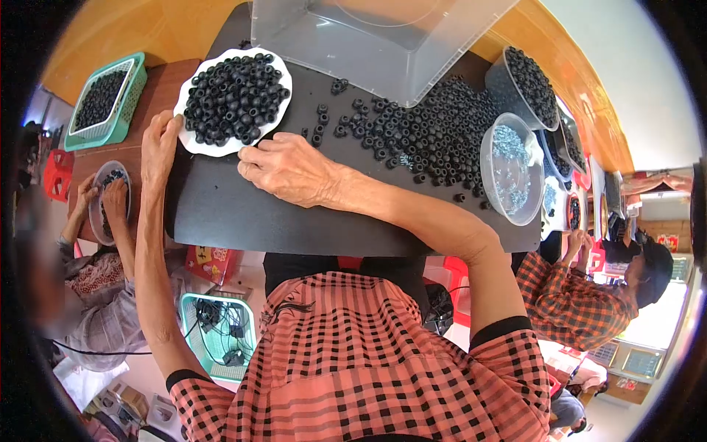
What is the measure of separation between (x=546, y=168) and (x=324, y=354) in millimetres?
790

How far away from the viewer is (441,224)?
26.4 centimetres

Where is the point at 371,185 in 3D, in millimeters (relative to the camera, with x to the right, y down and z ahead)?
(11, -34, 263)

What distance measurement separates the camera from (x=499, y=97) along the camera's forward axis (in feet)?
1.284

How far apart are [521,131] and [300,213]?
0.524 meters

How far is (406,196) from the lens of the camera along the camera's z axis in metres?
0.265

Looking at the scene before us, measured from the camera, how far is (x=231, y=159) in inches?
10.51

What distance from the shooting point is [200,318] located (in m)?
0.678

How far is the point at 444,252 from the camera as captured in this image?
0.284 metres

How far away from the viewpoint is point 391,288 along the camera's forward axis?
435mm

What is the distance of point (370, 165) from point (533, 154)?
0.421 m

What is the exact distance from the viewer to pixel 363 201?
261 millimetres

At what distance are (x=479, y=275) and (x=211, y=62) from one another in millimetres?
491

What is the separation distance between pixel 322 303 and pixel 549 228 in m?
0.800

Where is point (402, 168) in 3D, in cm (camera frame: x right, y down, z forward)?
(6.3, -7.2, 34.6)

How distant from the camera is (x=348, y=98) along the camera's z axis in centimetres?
33.0

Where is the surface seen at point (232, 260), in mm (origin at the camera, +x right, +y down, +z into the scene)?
(-561, 197, 854)
